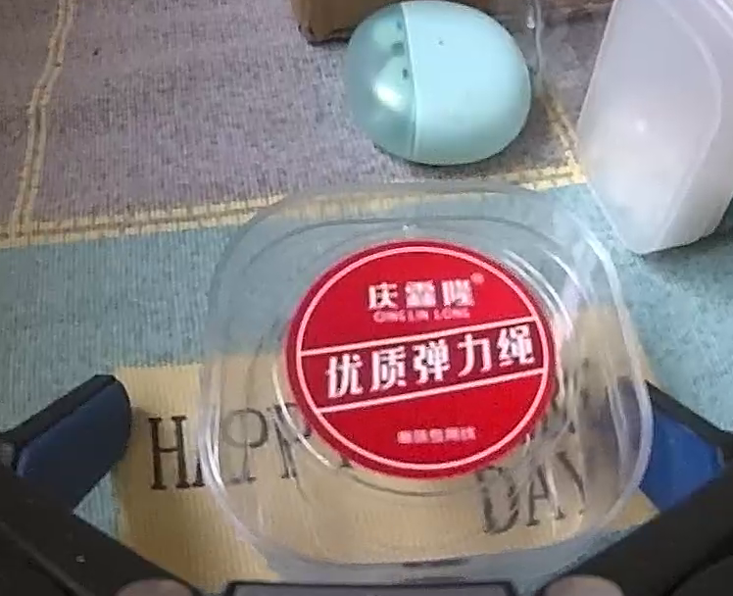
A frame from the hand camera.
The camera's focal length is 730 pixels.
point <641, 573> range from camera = 66 millimeters
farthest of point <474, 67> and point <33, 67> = Point <33, 67>
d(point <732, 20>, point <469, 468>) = 99 millimeters
